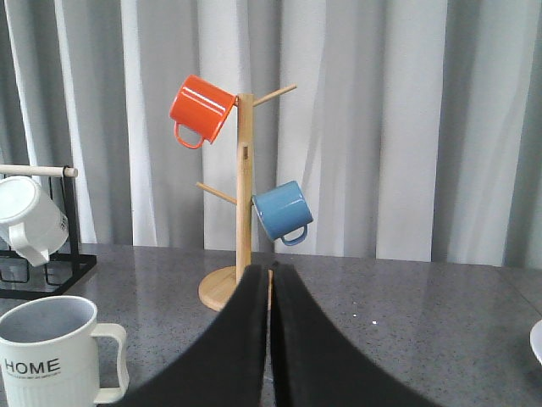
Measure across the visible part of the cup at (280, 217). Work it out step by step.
Actual size ≈ 6.6 cm
Edges: (263, 224), (308, 207)
Size in the image = √((308 − 263)² + (224 − 207)²) = 48 px
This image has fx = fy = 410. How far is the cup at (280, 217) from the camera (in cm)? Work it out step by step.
Distance = focal length × actual size ÷ size in the image = 410 × 6.6 ÷ 48 = 56.4 cm
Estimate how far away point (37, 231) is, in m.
0.551
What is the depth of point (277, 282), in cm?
10.1
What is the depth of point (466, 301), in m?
0.609
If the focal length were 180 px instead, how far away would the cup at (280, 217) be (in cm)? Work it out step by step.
Distance = focal length × actual size ÷ size in the image = 180 × 6.6 ÷ 48 = 24.8 cm
